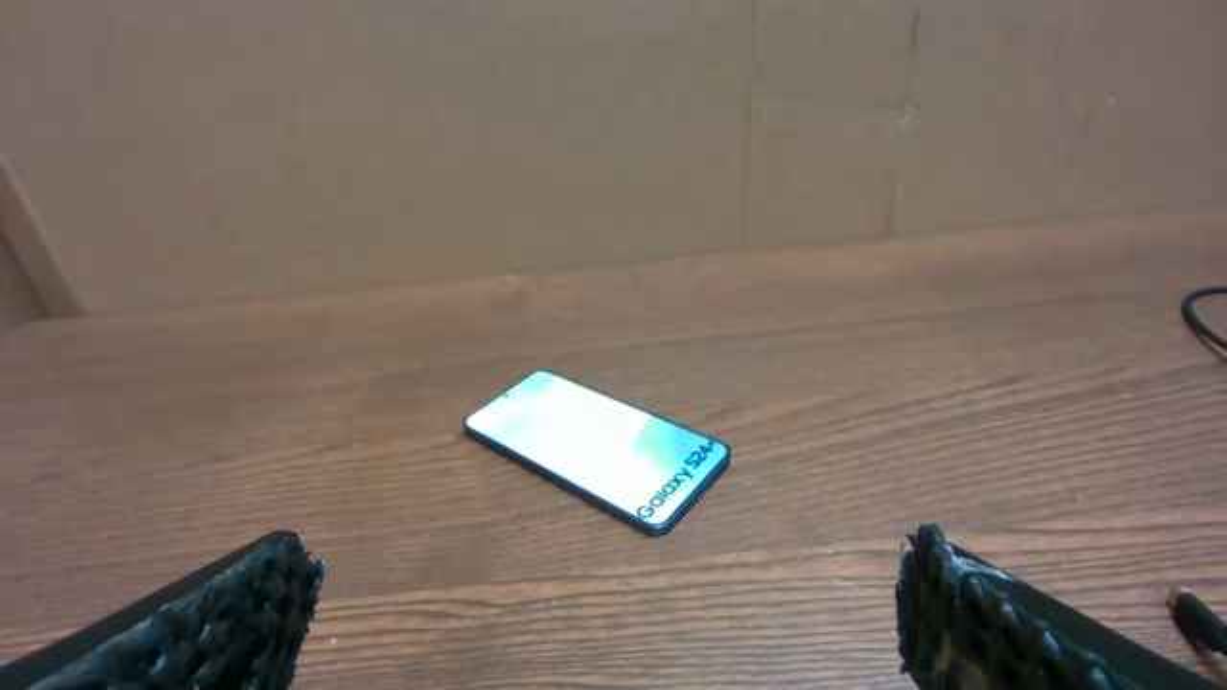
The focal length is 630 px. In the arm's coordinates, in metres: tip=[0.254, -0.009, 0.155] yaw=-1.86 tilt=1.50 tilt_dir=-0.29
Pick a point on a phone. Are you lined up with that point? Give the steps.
Phone: pixel (606, 449)
Where the gripper would land if lowered straight down: below the image
Error right in the image ≈ -0.015 m
Error up in the image ≈ 0.215 m
Image right, in the arm's axes = (cos(yaw), sin(yaw)) = (cos(-1.86), sin(-1.86)) = (-0.285, -0.958)
Image up, in the arm's axes = (-sin(yaw), cos(yaw)) = (0.958, -0.285)
Move = error right * image right + error up * image up = -0.015 * (-0.285, -0.958) + 0.215 * (0.958, -0.285) = (0.210, -0.047) m
Target = tip + move = (0.254, -0.009) + (0.210, -0.047) = (0.464, -0.056) m
Distance to move = sqrt(0.210^2 + (-0.047)^2) = 0.215 m
Lined up (within 0.02 m)? 0.215 >= 0.02, so no
